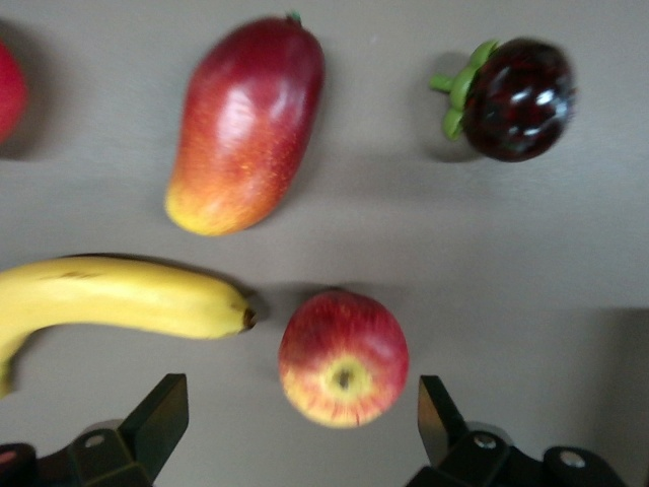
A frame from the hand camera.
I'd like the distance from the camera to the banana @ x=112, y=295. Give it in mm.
223mm.
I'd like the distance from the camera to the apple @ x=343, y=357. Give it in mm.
204mm.
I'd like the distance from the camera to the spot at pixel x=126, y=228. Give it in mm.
250mm.
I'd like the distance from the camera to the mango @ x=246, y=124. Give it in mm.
186mm.
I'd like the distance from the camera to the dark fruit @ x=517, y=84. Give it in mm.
190mm.
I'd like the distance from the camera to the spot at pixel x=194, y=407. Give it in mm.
279mm.
